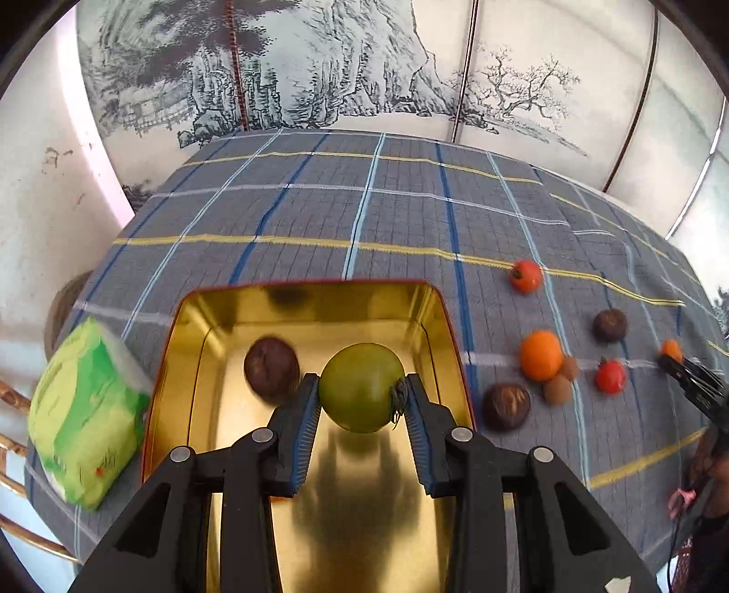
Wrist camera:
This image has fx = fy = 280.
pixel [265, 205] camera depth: 12 inches
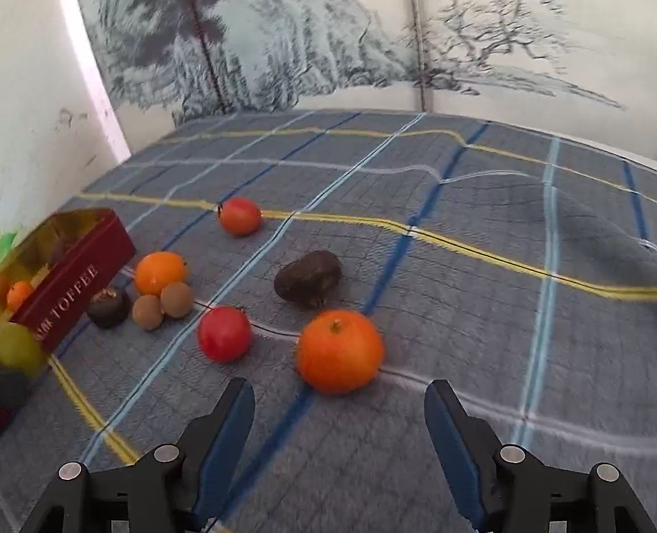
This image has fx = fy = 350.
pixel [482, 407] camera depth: 6 inches
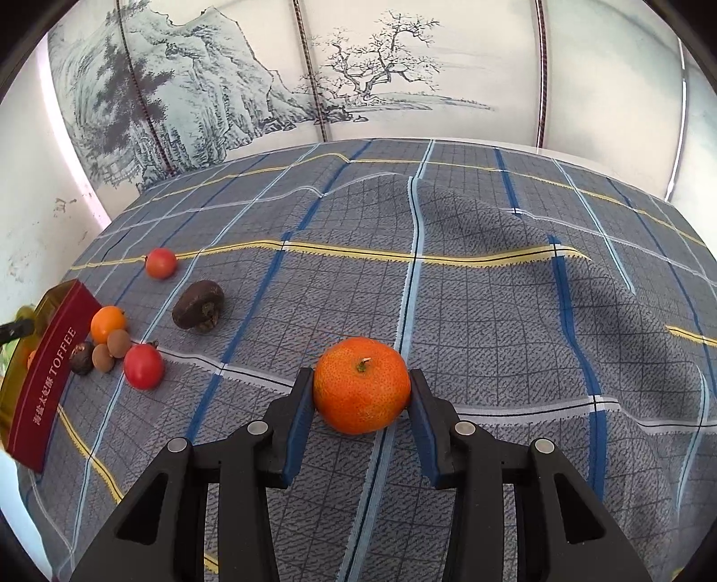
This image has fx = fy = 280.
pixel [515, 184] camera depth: 10 inches
